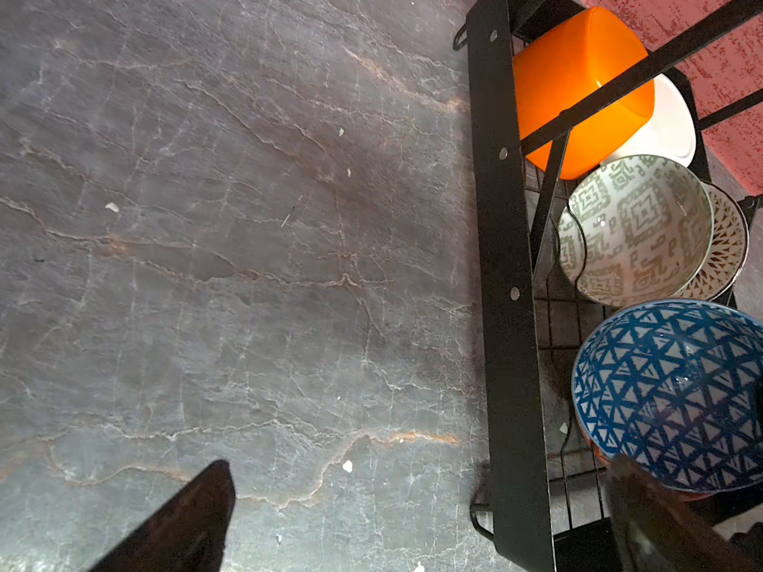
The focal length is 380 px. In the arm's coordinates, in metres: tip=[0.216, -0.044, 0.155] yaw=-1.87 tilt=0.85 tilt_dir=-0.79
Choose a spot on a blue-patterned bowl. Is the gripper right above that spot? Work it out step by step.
Blue-patterned bowl: pixel (671, 365)
Spot straight below the gripper: (293, 418)
Gap right in the image ~ 0.209 m
Gap up in the image ~ 0.027 m
Image right, in the arm's axes = (cos(yaw), sin(yaw)) = (cos(-1.87), sin(-1.87)) = (-0.295, -0.956)
Image up, in the arm's axes = (-sin(yaw), cos(yaw)) = (0.956, -0.295)
Move = gap right * image right + gap up * image up = 0.209 * (-0.295, -0.956) + 0.027 * (0.956, -0.295) = (-0.036, -0.208) m
Goal = tip + move = (0.216, -0.044) + (-0.036, -0.208) = (0.180, -0.252) m
Distance to move = sqrt((-0.036)**2 + (-0.208)**2) = 0.211 m
Lined up (within 0.02 m)? 0.211 >= 0.02, so no
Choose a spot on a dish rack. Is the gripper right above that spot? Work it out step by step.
Dish rack: pixel (548, 529)
Spot straight below the gripper: (293, 418)
Gap right in the image ~ 0.126 m
Gap up in the image ~ -0.054 m
Image right, in the arm's axes = (cos(yaw), sin(yaw)) = (cos(-1.87), sin(-1.87)) = (-0.295, -0.956)
Image up, in the arm's axes = (-sin(yaw), cos(yaw)) = (0.956, -0.295)
Move = gap right * image right + gap up * image up = 0.126 * (-0.295, -0.956) + (-0.054) * (0.956, -0.295) = (-0.089, -0.105) m
Goal = tip + move = (0.216, -0.044) + (-0.089, -0.105) = (0.127, -0.149) m
Distance to move = sqrt((-0.089)**2 + (-0.105)**2) = 0.138 m
Lined up (within 0.02 m)? 0.138 >= 0.02, so no
